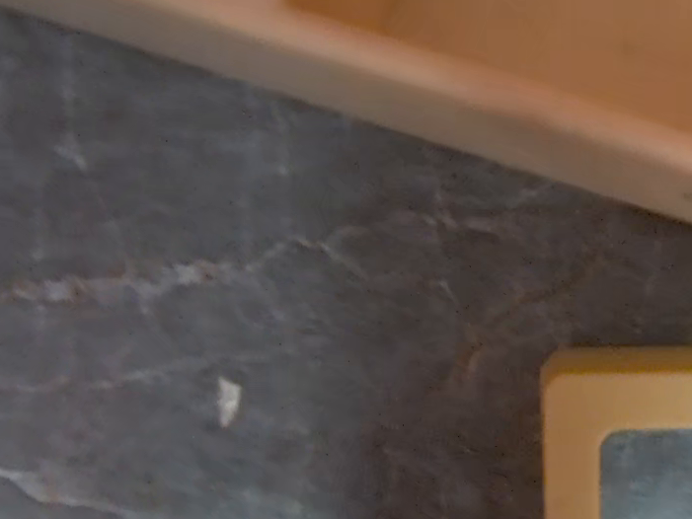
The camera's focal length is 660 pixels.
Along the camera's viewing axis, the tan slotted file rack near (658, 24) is 8.3 cm out.
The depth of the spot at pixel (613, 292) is 9.4 cm.
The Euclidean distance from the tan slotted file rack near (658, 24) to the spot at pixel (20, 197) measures 8.5 cm.
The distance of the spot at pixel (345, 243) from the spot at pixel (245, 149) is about 1.7 cm.
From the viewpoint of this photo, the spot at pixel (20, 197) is 10.6 cm away.
